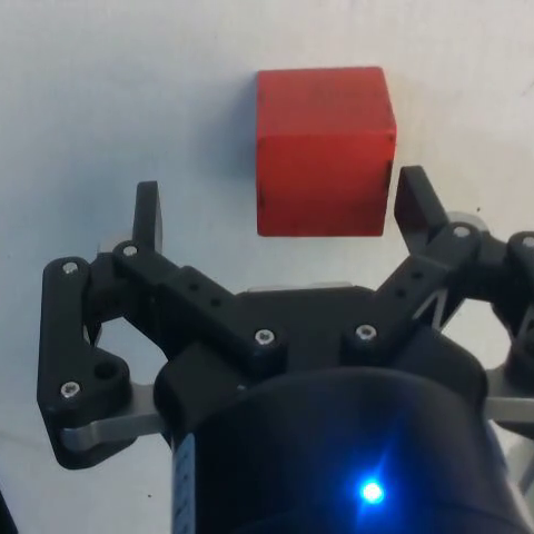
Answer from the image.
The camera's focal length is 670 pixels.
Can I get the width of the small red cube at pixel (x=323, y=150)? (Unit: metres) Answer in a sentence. The span of the small red cube at pixel (x=323, y=150) from edge to edge is 0.049 metres.
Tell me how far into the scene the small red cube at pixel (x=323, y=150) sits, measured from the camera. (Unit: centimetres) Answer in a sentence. The small red cube at pixel (x=323, y=150) appears at a camera distance of 24.7 centimetres.
